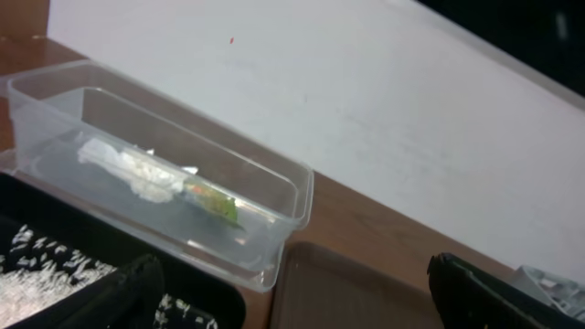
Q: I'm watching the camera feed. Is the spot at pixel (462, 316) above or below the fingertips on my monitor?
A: Below.
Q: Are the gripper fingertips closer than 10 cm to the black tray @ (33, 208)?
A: Nope.
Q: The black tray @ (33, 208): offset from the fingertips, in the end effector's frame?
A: 24.1 cm left / 8.4 cm down / 15.5 cm forward.
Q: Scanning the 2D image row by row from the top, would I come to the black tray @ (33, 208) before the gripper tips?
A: Yep.
